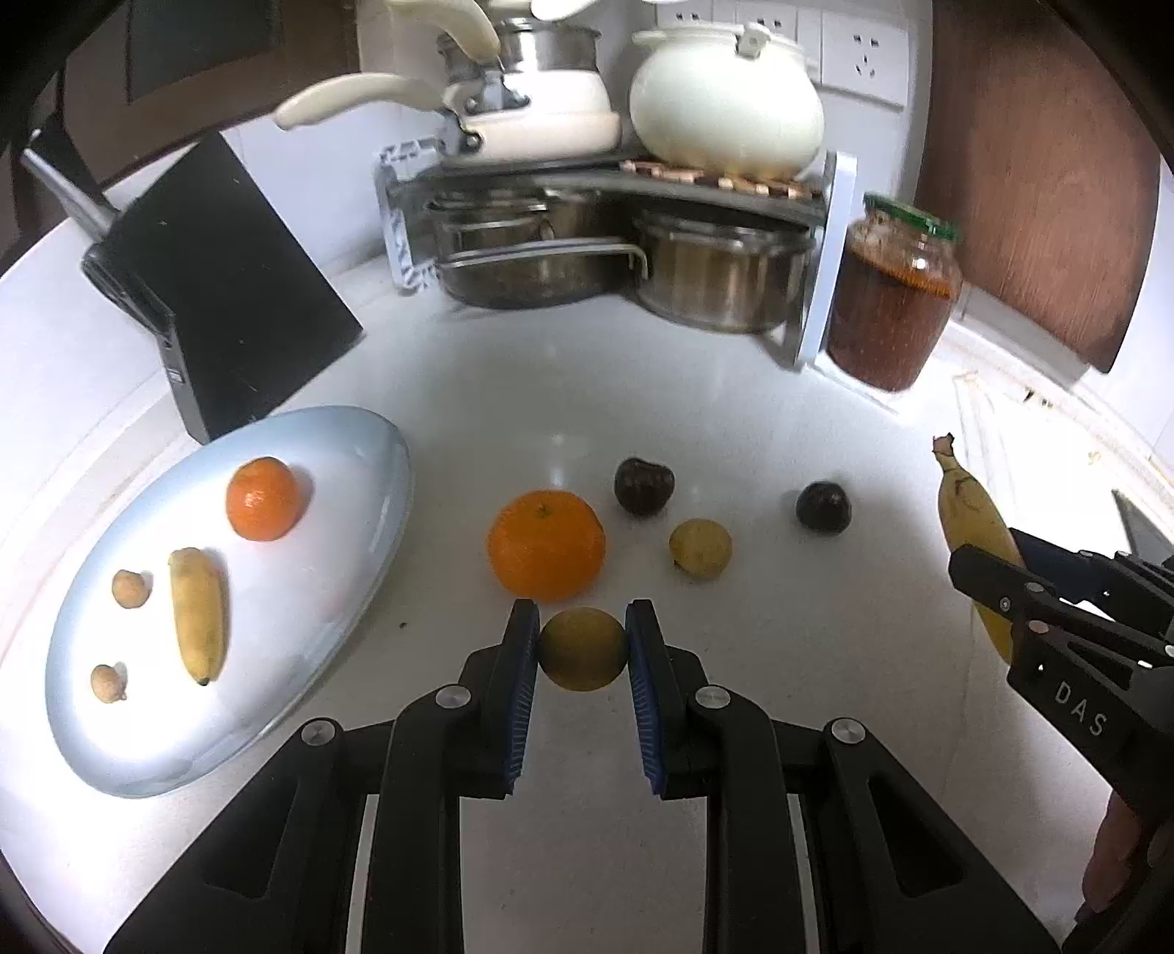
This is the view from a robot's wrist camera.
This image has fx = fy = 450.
### To end up at the orange seen at x=544, y=541, should the banana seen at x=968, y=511 be nudged left or right? Format: JSON
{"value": "left"}

### Does the orange seen at x=544, y=541 span more than 32mm in width? Format: JSON
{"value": true}

